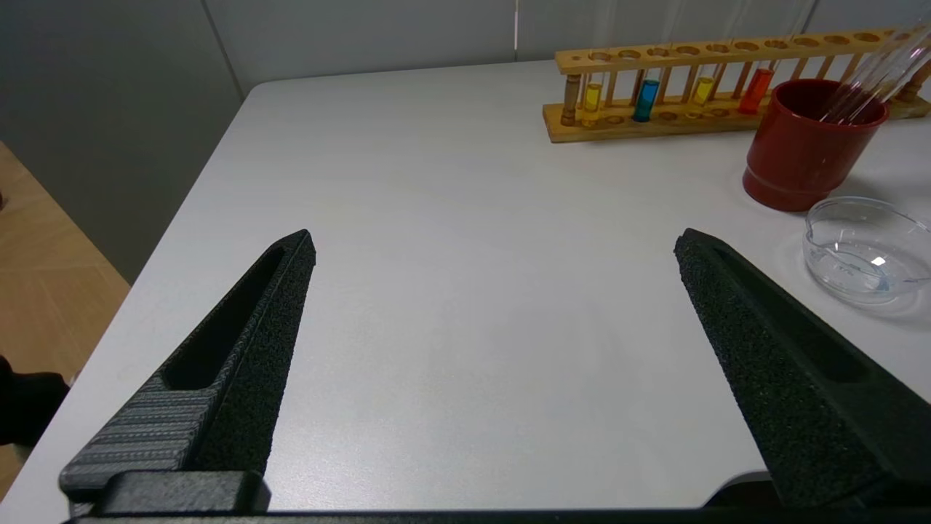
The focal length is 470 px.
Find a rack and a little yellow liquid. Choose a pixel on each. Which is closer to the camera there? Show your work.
Rack: pixel (825, 46), depth ≈ 44.3 cm
Little yellow liquid: pixel (593, 89), depth ≈ 51.4 cm
Depths: 44.3 < 51.4
Closer to the camera: rack
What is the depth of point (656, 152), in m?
0.476
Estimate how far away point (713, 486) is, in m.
0.260
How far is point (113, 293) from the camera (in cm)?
162.5
